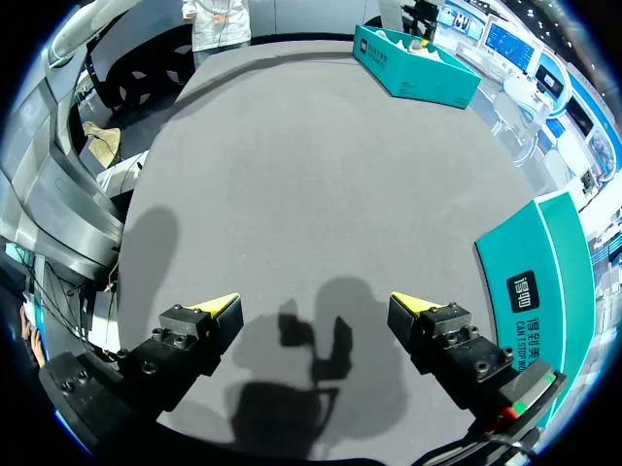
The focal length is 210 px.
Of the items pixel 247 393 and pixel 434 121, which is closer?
pixel 247 393

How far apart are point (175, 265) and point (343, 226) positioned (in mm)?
248

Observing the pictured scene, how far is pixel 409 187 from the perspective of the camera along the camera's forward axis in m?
0.31

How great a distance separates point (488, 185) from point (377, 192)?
0.929 ft

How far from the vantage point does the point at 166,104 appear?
1620mm

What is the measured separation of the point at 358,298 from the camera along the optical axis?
0.771ft

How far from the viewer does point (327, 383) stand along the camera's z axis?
0.19 metres

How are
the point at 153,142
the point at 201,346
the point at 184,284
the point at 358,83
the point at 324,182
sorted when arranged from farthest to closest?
the point at 358,83 → the point at 153,142 → the point at 324,182 → the point at 184,284 → the point at 201,346

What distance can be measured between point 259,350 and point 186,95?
0.69 metres

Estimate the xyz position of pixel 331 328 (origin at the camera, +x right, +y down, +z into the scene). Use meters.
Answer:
(0.020, 0.123, 0.219)

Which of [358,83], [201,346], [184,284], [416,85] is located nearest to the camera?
[201,346]

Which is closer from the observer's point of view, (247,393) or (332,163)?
(247,393)

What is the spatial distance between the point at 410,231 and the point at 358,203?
0.288ft

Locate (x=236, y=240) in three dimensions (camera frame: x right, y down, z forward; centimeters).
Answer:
(-10.6, 2.3, 26.4)

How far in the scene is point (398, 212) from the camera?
288 mm

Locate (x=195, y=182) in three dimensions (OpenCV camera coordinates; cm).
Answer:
(-20.4, -7.1, 30.6)

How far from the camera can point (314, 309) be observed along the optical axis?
0.751ft

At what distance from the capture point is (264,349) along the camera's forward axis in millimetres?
204

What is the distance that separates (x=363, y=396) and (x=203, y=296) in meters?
0.24

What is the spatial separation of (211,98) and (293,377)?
2.049 feet

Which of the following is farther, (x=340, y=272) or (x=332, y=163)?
(x=332, y=163)

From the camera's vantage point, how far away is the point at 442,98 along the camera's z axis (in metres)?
0.43

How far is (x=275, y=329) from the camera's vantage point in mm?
217
